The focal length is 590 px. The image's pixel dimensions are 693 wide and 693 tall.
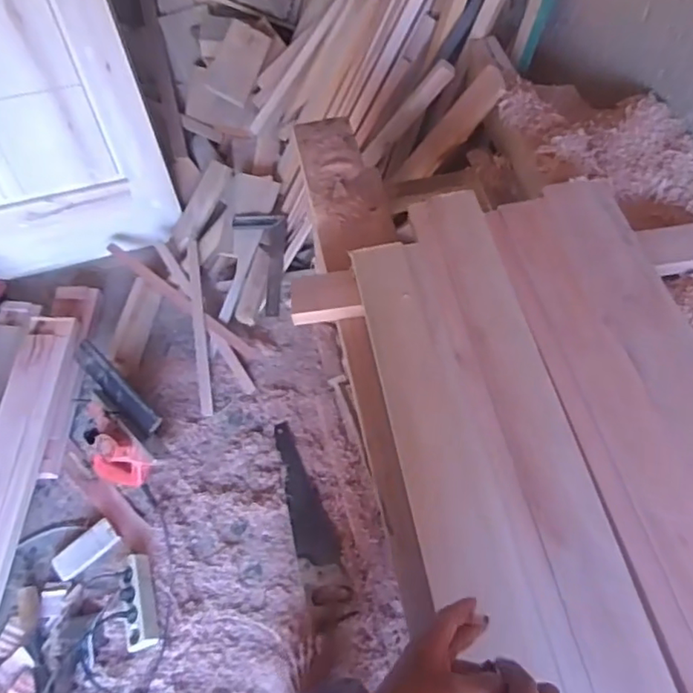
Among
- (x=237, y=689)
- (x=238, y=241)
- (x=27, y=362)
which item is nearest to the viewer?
(x=237, y=689)

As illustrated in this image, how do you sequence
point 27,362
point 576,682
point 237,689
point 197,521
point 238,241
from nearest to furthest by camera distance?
point 576,682 < point 237,689 < point 197,521 < point 27,362 < point 238,241

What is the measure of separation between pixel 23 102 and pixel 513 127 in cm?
130.3

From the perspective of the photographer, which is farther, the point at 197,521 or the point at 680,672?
the point at 197,521

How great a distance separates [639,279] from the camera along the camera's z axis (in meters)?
0.822

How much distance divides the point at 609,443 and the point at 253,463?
100.9 centimetres

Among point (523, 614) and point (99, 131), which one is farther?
point (99, 131)

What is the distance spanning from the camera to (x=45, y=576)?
140.6cm

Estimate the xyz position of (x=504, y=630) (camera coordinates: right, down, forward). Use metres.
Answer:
(0.172, 0.304, 0.608)

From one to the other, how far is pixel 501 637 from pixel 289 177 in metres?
1.469

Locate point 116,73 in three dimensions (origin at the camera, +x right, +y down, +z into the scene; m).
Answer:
(-0.604, -0.733, 1.668)

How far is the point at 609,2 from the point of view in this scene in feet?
3.878

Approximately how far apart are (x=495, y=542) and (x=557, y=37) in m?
1.232

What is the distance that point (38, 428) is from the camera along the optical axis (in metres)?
1.511

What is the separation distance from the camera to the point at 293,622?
1.326 m

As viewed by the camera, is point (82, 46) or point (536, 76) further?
point (82, 46)

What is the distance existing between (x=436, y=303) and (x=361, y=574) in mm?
762

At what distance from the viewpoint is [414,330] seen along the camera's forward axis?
0.829 metres

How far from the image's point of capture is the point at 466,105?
1254 mm

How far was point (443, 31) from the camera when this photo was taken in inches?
52.88

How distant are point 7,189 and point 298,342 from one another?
90.6 cm

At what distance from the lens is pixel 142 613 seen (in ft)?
4.285

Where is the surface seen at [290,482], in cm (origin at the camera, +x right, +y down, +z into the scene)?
(-13.3, 34.2, 148.8)
